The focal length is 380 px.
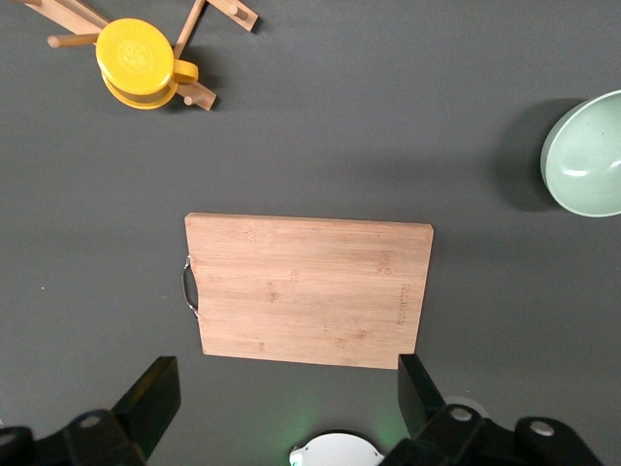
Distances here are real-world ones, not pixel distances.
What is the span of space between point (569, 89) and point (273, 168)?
35.1 centimetres

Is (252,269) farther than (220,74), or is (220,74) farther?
(252,269)

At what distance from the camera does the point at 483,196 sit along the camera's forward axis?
47.2cm

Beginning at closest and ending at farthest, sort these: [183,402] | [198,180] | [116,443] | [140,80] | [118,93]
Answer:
[116,443] < [140,80] < [118,93] < [198,180] < [183,402]

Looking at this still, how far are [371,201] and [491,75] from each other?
0.644ft

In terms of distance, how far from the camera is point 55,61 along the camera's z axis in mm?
451

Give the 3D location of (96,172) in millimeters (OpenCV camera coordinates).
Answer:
(-292, -87, 503)

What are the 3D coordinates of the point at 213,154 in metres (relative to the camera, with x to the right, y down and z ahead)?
(-0.127, -0.105, 0.480)

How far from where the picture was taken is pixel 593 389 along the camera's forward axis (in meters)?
0.578

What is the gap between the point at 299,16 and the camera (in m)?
0.409

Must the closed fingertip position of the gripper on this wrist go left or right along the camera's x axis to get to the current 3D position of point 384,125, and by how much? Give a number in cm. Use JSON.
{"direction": "right", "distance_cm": 9.6}

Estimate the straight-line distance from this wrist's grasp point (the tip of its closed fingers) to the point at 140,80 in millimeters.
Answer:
319

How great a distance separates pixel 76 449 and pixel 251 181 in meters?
0.417

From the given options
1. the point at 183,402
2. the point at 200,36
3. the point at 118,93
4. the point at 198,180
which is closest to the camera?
the point at 118,93

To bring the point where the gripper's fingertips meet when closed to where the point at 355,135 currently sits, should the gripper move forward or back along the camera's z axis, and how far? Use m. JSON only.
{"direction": "forward", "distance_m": 0.291}

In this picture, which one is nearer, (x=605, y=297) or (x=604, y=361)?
(x=605, y=297)

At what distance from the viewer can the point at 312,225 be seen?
0.494 meters

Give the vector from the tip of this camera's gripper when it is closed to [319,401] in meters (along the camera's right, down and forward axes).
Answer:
(0.021, 0.215, 0.469)

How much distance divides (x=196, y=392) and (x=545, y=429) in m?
0.654

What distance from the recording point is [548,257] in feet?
1.630

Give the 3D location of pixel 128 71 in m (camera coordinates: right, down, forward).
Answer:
(-0.171, -0.153, 0.344)

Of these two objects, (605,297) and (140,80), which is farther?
(605,297)

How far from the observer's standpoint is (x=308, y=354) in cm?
58.0

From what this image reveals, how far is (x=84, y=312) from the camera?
601 millimetres

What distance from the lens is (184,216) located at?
0.519 meters

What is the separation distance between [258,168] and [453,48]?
0.867 ft

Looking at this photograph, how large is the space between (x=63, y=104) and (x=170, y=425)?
56.6 centimetres
